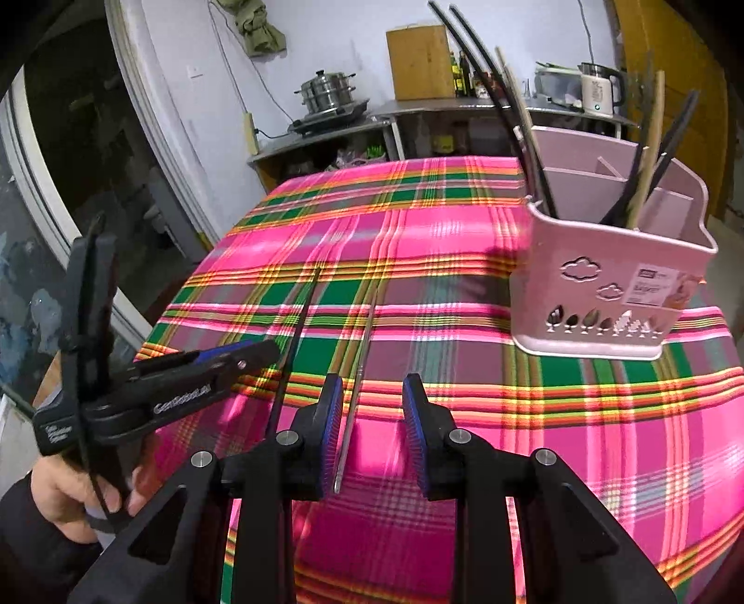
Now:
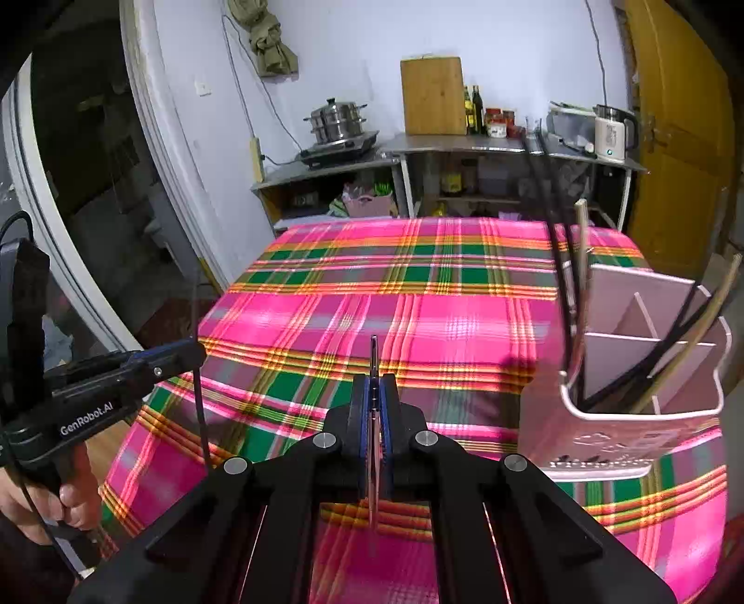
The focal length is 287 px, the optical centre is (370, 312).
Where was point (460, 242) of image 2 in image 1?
[445, 172]
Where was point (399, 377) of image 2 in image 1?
[386, 271]
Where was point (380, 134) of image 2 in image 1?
[370, 102]
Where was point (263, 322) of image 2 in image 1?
[258, 250]
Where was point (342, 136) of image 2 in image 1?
[333, 104]
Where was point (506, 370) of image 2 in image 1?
[492, 258]
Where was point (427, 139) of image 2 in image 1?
[416, 103]
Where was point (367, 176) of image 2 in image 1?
[359, 140]
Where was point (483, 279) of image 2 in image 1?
[467, 195]
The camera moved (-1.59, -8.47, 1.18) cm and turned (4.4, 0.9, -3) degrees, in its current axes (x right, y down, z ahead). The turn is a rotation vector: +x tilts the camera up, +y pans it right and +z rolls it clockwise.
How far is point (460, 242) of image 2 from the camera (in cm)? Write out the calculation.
Match in image 1: (445, 172)
Lens distortion: too large to triangulate
Depth by eye ≈ 44.9 cm
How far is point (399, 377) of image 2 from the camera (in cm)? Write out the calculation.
Match in image 1: (386, 271)
Lens distortion: small
Corrected for the turn = (386, 271) rotated by (-4.4, -0.9, 3) degrees = (383, 294)
Shift in y = 294 − 377 = -83 px
Pixels from centre = 294 − 312 = -18 px
Depth = (focal length × move down − pixels from centre × move ahead) / shift = (287 × (-8.47) − (-18) × 1.18) / (-83) = (-2430.89 − (-21.24)) / (-83) = -2409.65 / (-83) = 29.0 cm
